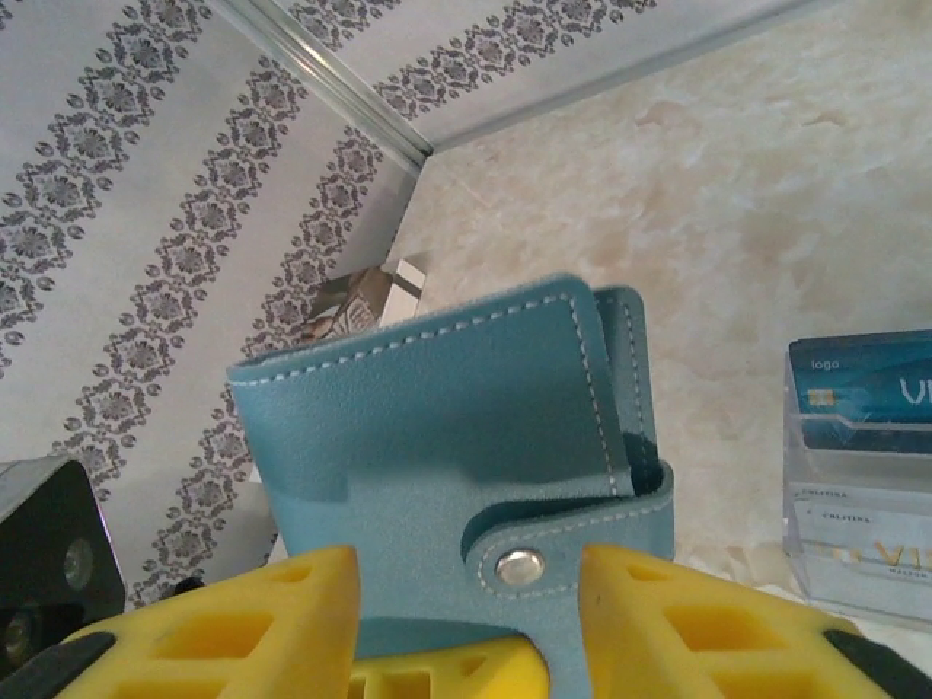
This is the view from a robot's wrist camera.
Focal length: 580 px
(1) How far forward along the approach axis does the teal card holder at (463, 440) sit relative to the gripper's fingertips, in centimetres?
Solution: 1.9 cm.
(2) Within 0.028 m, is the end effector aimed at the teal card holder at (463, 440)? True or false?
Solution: True.
